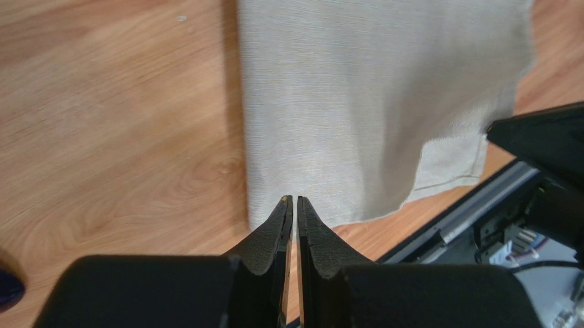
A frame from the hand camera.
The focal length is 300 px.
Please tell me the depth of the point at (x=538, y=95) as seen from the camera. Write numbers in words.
twelve inches
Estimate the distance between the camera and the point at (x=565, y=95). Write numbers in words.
thirteen inches
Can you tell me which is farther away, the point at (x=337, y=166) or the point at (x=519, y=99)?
the point at (x=519, y=99)
